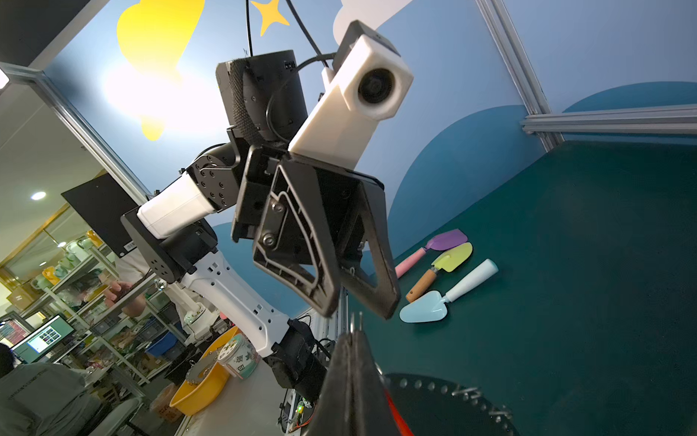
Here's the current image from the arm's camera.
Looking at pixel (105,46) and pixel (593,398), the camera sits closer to pixel (593,398).
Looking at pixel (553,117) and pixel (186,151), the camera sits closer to pixel (553,117).
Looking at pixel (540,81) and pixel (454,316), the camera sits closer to pixel (454,316).
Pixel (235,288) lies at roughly 0.44 metres from the camera.
